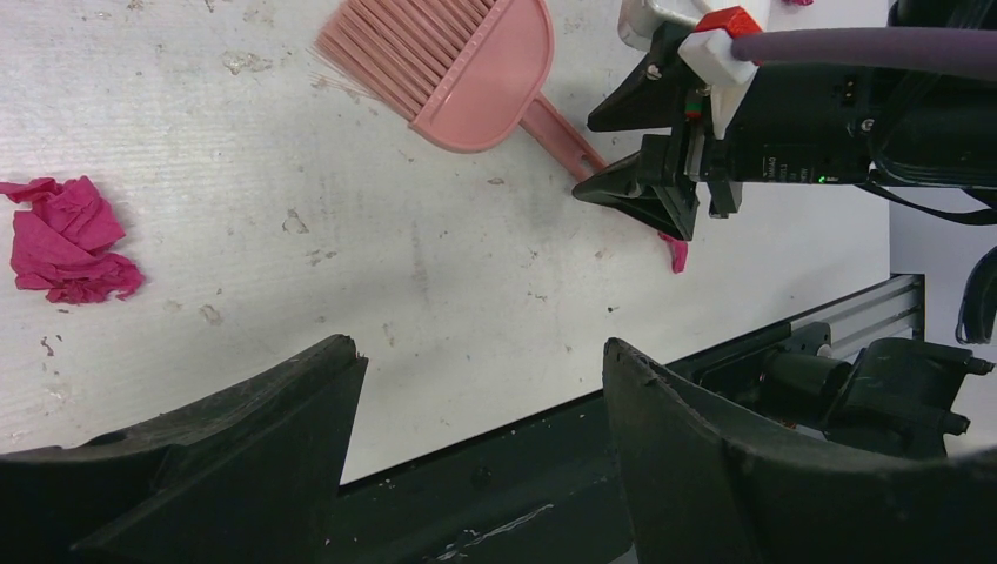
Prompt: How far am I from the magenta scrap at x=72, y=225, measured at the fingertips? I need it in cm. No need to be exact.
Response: 18

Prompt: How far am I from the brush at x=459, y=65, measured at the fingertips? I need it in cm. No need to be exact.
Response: 21

